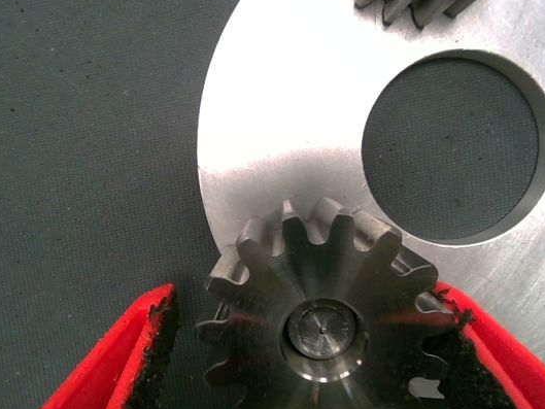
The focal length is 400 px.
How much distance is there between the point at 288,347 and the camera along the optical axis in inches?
3.11

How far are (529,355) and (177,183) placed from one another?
8.8 centimetres

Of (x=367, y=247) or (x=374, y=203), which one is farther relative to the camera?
(x=374, y=203)

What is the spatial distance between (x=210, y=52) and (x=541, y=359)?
12.3 centimetres

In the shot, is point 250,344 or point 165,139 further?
point 165,139

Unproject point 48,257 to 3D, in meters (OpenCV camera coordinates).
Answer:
(-0.065, 0.015, 0.113)

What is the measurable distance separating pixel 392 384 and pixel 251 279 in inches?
1.32

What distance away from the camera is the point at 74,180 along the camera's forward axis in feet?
0.363

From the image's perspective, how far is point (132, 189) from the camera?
0.111 meters

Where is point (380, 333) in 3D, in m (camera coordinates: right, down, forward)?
(0.020, 0.024, 0.075)

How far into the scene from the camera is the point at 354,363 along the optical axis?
0.077m

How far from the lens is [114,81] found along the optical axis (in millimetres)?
107

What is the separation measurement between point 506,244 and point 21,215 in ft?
0.444

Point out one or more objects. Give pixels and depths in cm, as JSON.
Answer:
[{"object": "round silver plate", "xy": [268, 136], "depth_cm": 10.2}, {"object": "larger gear", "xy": [325, 337], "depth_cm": 8.0}]

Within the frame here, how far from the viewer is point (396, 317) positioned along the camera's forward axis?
7.5 centimetres

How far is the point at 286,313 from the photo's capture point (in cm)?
7.5

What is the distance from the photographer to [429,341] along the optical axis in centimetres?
7.4
